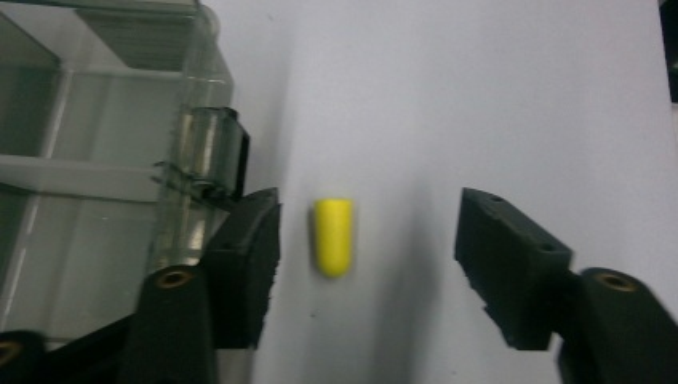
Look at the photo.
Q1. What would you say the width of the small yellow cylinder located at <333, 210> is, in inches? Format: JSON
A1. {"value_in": 0.4}

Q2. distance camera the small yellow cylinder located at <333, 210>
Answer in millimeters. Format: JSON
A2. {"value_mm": 110}

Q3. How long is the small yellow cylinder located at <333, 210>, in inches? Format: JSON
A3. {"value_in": 1.0}

